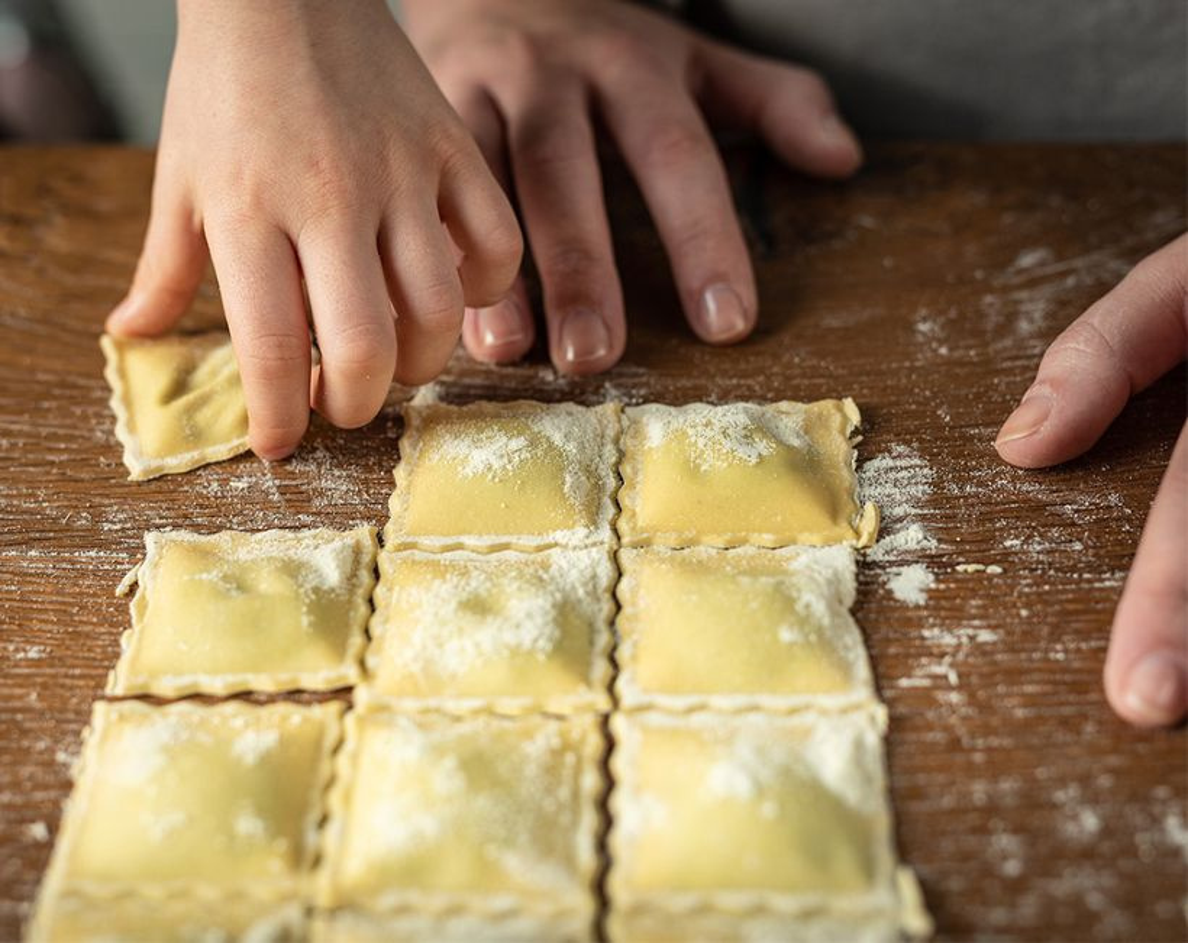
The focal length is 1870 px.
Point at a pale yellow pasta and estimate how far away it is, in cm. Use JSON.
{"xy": [741, 475], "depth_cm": 39.5}
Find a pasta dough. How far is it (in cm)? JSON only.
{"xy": [751, 814], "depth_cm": 33.9}
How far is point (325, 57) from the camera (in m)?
0.398
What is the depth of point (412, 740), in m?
0.353
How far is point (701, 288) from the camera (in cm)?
43.8
